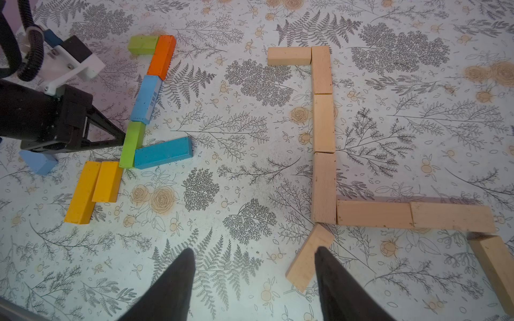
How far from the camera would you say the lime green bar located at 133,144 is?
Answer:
I'd say 29.8 cm.
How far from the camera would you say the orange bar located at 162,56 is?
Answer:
I'd say 34.4 cm.
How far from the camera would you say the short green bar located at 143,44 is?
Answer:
I'd say 35.8 cm.
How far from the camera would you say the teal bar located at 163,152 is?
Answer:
I'd say 28.7 cm.
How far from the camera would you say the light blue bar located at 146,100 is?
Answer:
I'd say 31.8 cm.
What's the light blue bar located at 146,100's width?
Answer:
Approximately 3.3 cm.
